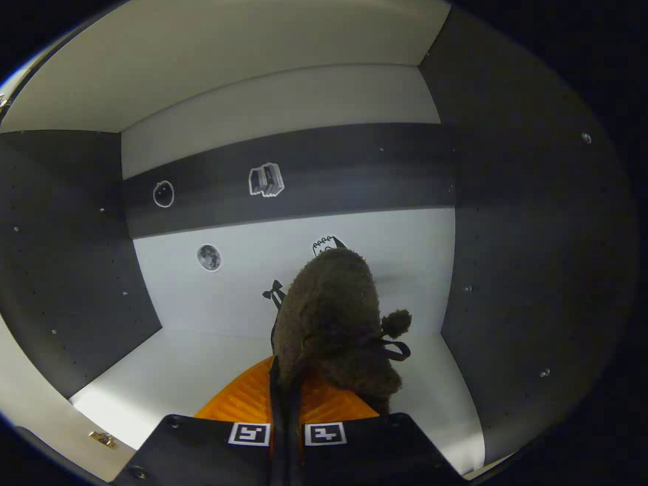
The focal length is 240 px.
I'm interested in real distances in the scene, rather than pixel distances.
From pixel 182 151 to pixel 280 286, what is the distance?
0.261 m

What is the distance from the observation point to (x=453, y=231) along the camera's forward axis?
0.270 meters

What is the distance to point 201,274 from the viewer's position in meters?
0.314

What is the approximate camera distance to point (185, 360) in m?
0.257

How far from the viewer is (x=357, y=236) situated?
0.928ft

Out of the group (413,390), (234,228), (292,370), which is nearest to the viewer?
(292,370)

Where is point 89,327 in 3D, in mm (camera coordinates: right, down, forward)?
(-327, 133, 188)

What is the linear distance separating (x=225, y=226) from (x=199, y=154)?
122 mm

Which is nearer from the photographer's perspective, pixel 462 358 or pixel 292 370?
pixel 292 370

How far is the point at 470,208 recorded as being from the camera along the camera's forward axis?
0.223 metres

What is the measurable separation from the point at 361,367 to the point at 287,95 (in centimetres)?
32.0

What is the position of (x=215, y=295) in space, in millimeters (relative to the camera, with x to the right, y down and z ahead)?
(-161, 90, 320)

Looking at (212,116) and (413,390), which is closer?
(413,390)

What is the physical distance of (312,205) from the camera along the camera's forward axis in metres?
0.278

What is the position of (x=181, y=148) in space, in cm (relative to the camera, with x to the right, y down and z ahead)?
(-19.5, -16.0, 26.8)

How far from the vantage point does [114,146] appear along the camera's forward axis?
25.7 cm

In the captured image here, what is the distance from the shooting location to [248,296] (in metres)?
0.315

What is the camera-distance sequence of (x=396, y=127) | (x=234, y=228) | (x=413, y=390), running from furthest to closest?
1. (x=234, y=228)
2. (x=396, y=127)
3. (x=413, y=390)

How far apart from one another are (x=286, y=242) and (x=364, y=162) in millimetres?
146

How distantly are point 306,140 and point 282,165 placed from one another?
0.149ft

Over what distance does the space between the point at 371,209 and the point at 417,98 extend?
7.16 inches

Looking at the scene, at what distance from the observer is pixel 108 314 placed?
0.231m

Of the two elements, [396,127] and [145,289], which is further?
[145,289]
